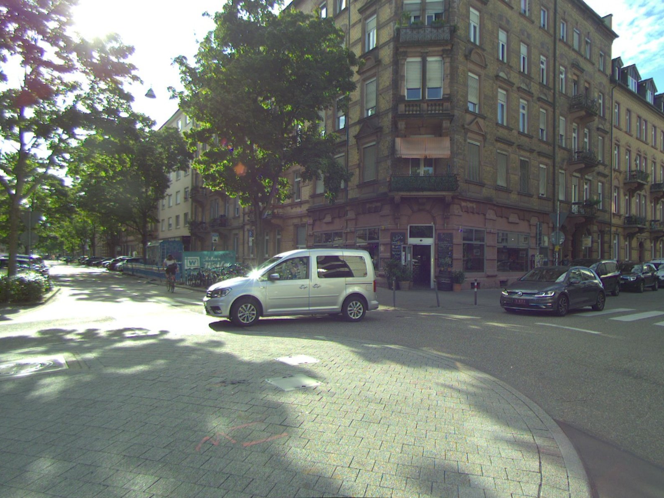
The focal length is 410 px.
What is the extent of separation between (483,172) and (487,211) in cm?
196

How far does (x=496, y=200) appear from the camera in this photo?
72.7ft

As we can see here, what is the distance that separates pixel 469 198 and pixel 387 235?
4.60 metres

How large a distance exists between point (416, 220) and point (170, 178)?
43.0 m

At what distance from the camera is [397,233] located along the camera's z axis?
66.6 ft

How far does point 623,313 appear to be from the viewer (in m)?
11.4

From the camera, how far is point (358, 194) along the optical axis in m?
22.3

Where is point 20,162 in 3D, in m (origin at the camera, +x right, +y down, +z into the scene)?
(-11.18, -3.00, 15.15)

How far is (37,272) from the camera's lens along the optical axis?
1759 centimetres

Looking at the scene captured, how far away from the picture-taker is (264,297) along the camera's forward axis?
9625mm

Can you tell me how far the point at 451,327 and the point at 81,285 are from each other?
64.0 feet

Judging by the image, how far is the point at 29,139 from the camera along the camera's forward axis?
15.0m

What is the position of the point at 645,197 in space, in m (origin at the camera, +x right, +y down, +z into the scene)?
(29.30, -4.62, 37.23)

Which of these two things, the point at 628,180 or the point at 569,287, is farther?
the point at 628,180

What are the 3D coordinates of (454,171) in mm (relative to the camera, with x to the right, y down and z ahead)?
(5811, -3548, 19204)

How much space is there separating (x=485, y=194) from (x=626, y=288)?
9569mm

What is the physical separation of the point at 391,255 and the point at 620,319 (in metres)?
10.8

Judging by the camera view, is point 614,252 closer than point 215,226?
Yes

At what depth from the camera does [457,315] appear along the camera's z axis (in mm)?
10733

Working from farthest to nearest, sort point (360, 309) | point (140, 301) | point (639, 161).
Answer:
point (639, 161) → point (140, 301) → point (360, 309)

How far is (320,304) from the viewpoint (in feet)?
32.7

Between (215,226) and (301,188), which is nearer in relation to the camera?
(301,188)

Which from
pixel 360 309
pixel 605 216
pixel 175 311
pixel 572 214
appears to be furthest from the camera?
pixel 605 216
